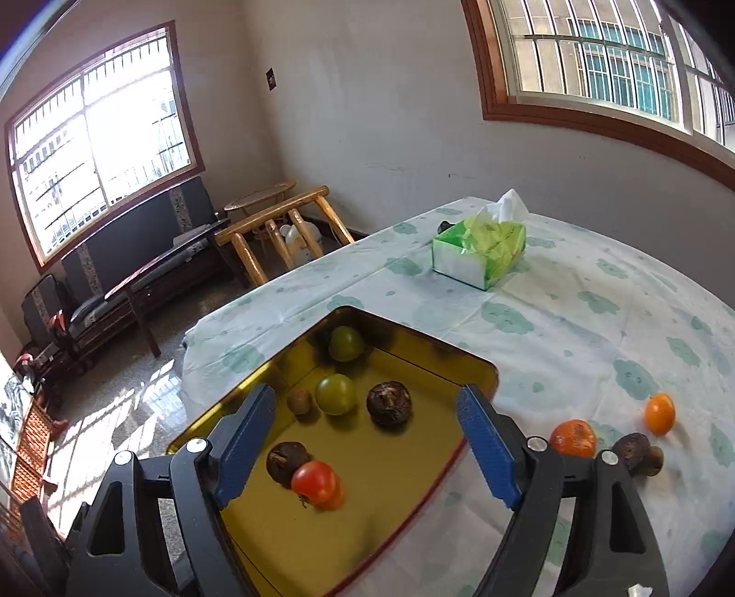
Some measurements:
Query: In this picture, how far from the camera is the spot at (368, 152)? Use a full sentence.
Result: From where the picture was taken, the spot at (368, 152) is about 1372 mm away.
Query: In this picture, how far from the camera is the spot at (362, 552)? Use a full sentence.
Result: From where the picture was taken, the spot at (362, 552) is about 144 mm away.
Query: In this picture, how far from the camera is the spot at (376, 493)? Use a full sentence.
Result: From where the picture was taken, the spot at (376, 493) is about 181 mm away.
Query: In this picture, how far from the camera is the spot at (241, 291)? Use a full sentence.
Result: From where the picture was taken, the spot at (241, 291) is about 1821 mm away.
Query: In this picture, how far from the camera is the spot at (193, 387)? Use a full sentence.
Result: From where the picture was taken, the spot at (193, 387) is about 290 mm away.
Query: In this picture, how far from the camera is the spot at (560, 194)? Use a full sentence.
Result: From where the picture was taken, the spot at (560, 194) is about 721 mm away.
